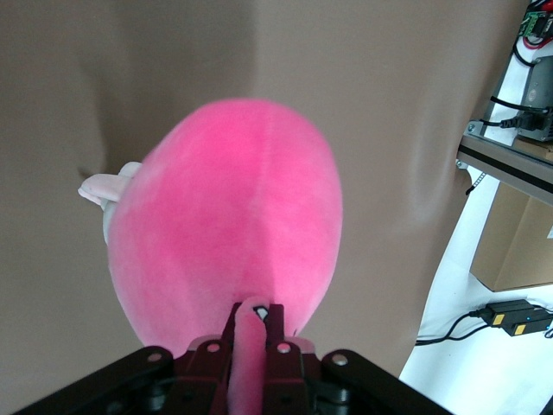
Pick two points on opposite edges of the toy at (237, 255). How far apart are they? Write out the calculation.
True size: about 14.6 cm
Opposite edges: (130, 323), (340, 190)
Size in the image = sqrt((340 - 130)^2 + (323 - 190)^2) = 249 px
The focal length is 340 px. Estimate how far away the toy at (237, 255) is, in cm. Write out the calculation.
Distance = focal length * true size / size in the image = 340 * 14.6 / 249 = 19.9 cm
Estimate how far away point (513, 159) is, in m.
0.486
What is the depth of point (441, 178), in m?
0.576
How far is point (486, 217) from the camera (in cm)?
65.2
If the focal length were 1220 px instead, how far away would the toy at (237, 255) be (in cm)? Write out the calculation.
Distance = focal length * true size / size in the image = 1220 * 14.6 / 249 = 71.5 cm
